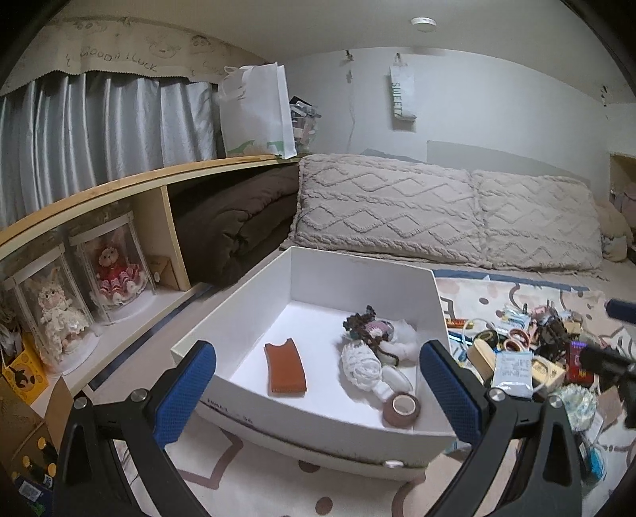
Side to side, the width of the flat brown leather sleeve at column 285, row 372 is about 4.9 centimeters.
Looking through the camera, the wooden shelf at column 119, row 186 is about 30.9 centimeters away.
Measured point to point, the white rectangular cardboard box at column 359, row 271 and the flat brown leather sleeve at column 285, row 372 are 21.7 centimeters apart.
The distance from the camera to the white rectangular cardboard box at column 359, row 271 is 42.8 centimeters.
